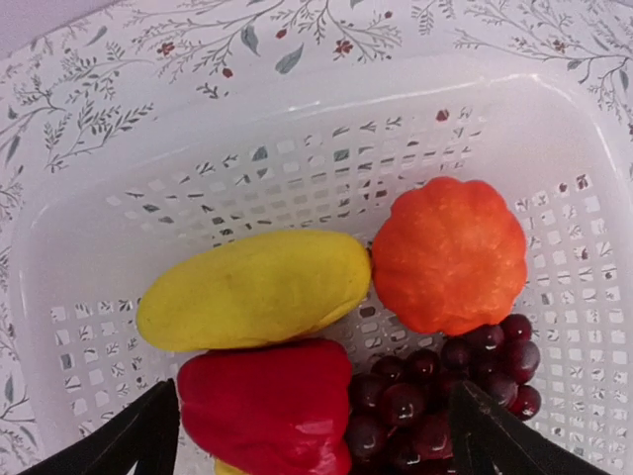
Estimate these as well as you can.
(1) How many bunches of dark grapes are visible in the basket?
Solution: There is one bunch of dark grapes visible.
(2) Would you say the red pepper near (266, 405) lies more than 5.6 centimeters from where the camera is? (Y/N)
Solution: Y
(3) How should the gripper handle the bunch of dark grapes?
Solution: Grip gently and lift slowly.
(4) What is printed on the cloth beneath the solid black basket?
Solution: The basket is white and perforated rather than solid black, and the cloth beneath it has a print of leaves and sprigs.
